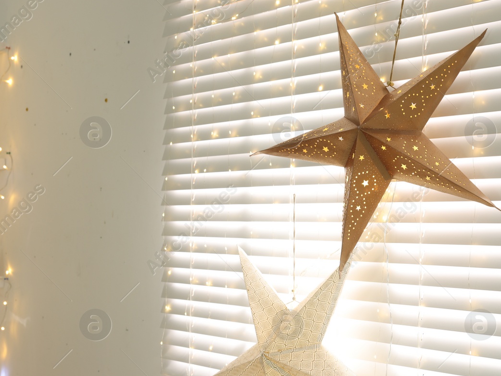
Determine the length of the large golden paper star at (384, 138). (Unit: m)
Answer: 0.58 m
